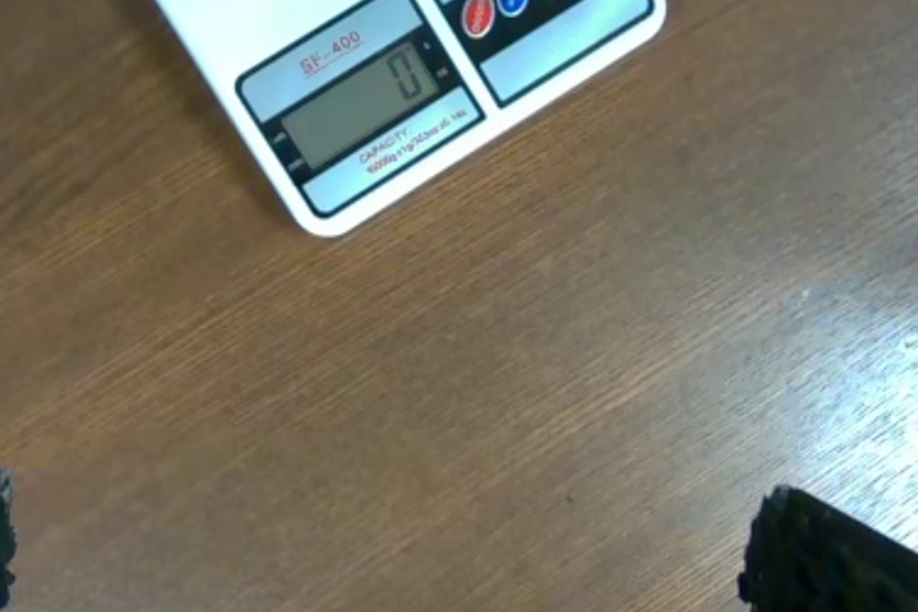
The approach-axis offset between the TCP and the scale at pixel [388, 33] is 8.0 inches.
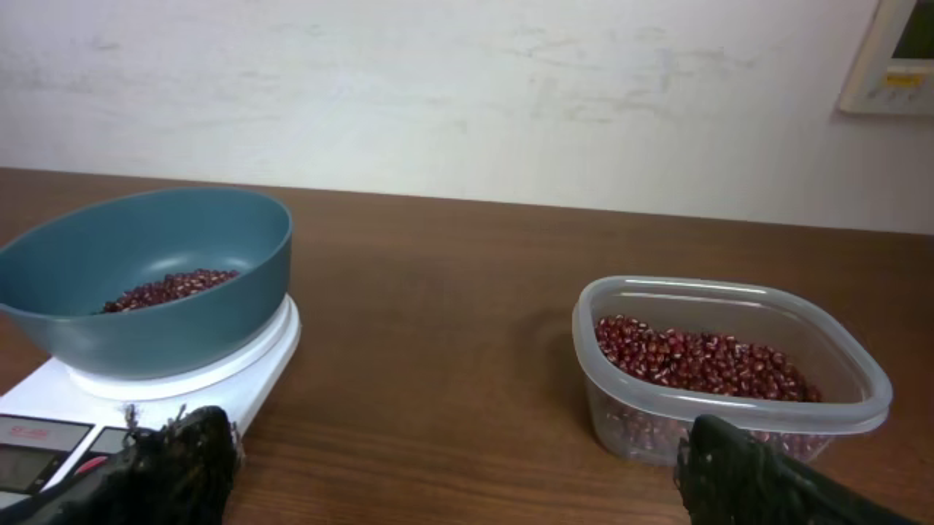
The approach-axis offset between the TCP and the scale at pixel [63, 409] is 5.7 inches.
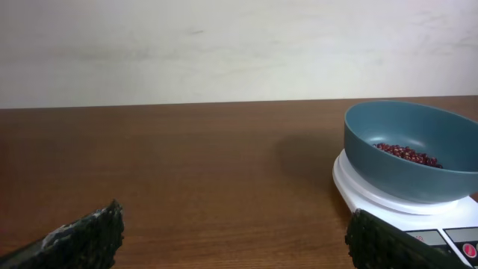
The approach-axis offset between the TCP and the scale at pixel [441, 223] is 5.0 inches.
